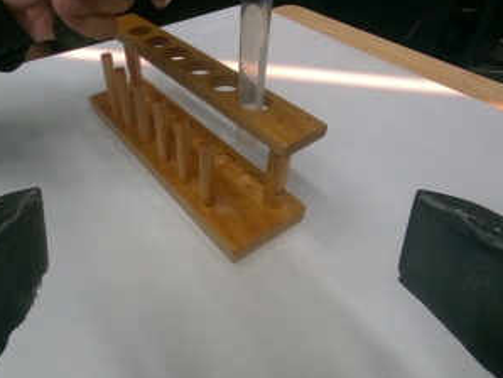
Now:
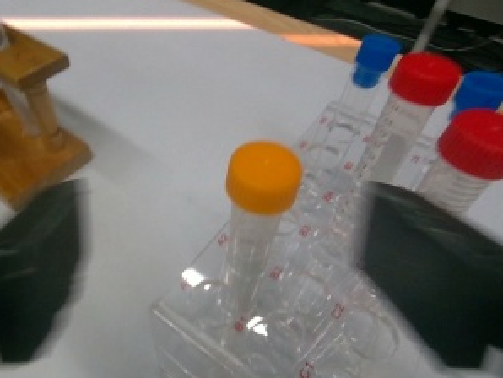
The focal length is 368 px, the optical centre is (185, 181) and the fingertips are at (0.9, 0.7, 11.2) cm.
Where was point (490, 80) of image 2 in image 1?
out of view
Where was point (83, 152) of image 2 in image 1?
[299, 213]
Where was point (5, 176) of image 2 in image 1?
[229, 225]
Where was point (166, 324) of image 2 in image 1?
out of view
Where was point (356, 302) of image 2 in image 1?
out of view
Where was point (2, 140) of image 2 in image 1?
[221, 187]
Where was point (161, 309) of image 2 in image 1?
out of view
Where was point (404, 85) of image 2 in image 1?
out of view
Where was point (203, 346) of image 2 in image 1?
out of view
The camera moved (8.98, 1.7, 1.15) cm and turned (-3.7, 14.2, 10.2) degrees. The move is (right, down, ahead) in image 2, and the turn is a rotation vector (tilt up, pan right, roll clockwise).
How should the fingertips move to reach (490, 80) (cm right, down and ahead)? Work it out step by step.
Same point in image 1: out of view, so can't triangulate
Depth ~ 14.2 cm
Right of the camera ~ 11.9 cm
Down from the camera ~ -4.0 cm
Offset = (right, down, depth) - fingertips = (11.9, -4.0, 14.2) - (0.9, 0.7, 11.2) = (11.0, -4.7, 3.0) cm
Between the fingers? no
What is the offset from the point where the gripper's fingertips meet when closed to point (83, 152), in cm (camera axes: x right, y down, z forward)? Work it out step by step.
Same point in image 1: (299, 213)
Lens distortion: small
Without the rotation = (299, 213) rotated by (3.7, -14.2, -10.2) degrees = (206, 176)
Parallax in x = 206 - 83 = 123 px
Pixels from centre = 206 - 185 = 21 px
Depth = (focal length * move right - pixels from centre * move ahead) / parallax = (368 * 8.98 - 21 * 1.15) / 123 = (3304.64 - 24.15) / 123 = 3280.49 / 123 = 26.7 cm
Right of the camera = (x - centre x) * depth / focal length = (83 - 185) * 26.7 / 368 = -7.4 cm
Down from the camera = (y - centre y) * depth / focal length = (152 - 181) * 26.7 / 368 = -2.1 cm
Offset = (right, down, depth) - fingertips = (-7.4, -2.1, 26.7) - (0.9, 0.7, 11.2) = (-8.3, -2.8, 15.5) cm
Between the fingers? no
